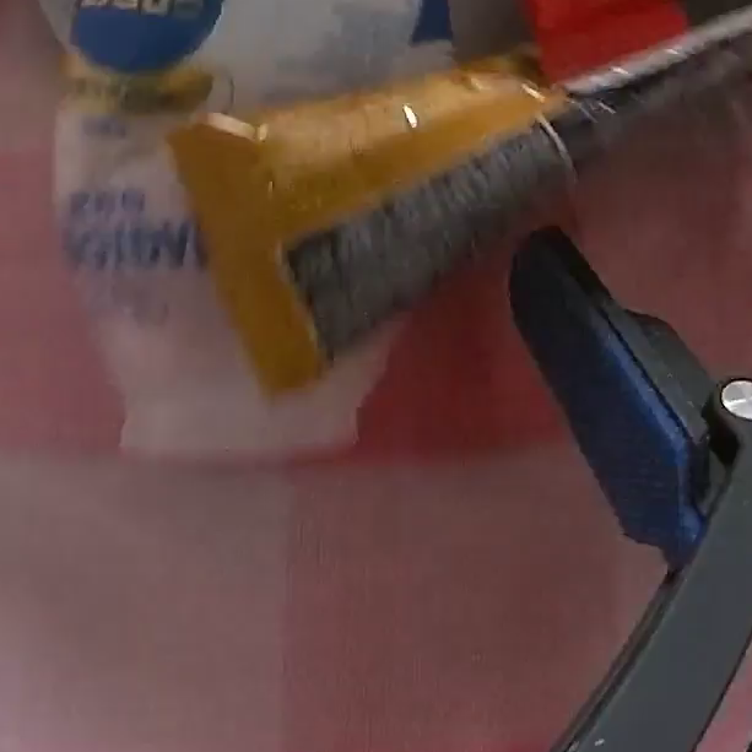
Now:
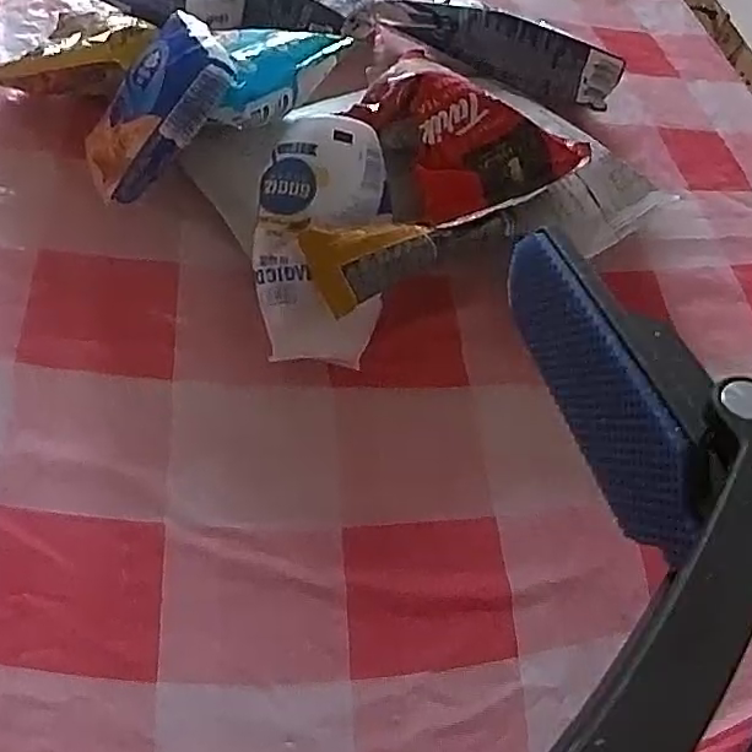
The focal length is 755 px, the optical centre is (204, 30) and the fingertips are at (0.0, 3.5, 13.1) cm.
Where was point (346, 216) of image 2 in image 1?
[324, 62]
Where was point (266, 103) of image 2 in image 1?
out of view
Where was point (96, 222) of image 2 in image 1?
out of view
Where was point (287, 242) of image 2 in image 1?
[143, 152]
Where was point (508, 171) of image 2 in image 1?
out of view
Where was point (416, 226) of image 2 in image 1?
[514, 83]
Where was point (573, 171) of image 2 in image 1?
out of view
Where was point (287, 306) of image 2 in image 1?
[148, 326]
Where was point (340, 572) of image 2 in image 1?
out of view
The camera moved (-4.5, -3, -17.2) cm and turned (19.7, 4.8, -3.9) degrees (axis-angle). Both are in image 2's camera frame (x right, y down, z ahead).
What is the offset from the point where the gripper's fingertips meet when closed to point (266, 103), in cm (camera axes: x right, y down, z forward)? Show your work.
Match in image 1: out of view, so can't triangulate
Depth by eye ≈ 29.8 cm
Right of the camera = (x - centre x) × depth / focal length = (266 - 204) × 29.8 / 755 = 2.4 cm
Down from the camera = (y - centre y) × depth / focal length = (103 - 30) × 29.8 / 755 = 2.9 cm
From the fingertips = (right, down, depth) - fingertips = (2.4, 2.9, 29.8) - (0.0, 3.5, 13.1) = (2.4, -0.6, 16.7) cm
Is that point where the fingertips would close? no
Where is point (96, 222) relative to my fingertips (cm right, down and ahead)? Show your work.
Match in image 1: out of view, so can't triangulate
Depth by eye ≈ 30.0 cm
Right of the camera ≈ -4.5 cm
Down from the camera ≈ 7.9 cm
From the fingertips = (right, down, depth) - fingertips = (-4.5, 7.9, 30.0) - (0.0, 3.5, 13.1) = (-4.5, 4.4, 16.9) cm
Is that point where the fingertips would close? no
